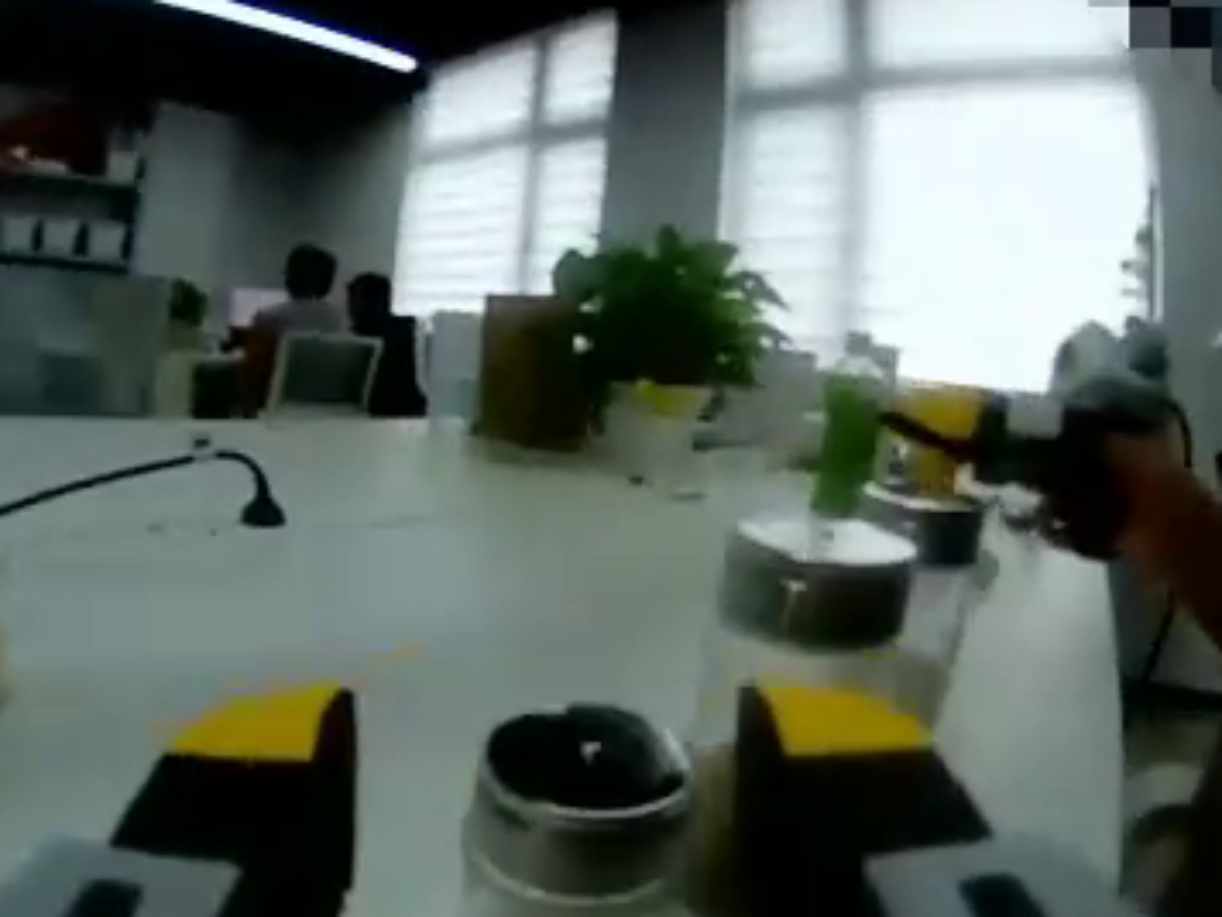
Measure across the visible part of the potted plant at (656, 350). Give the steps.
True size ≈ 29.2 cm
Endpoints: (586, 373), (766, 315)
Apparent size = √((766 − 586)² + (373 − 315)²) = 189 px
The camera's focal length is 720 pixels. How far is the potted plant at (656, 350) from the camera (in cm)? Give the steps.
Distance from the camera = focal length × true size / apparent size = 720 × 29.2 / 189 = 111.2 cm
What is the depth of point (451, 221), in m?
4.12
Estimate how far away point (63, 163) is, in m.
3.92
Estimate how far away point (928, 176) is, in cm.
228.6
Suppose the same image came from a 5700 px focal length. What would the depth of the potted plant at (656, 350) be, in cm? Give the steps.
Distance from the camera = focal length × true size / apparent size = 5700 × 29.2 / 189 = 880.6 cm
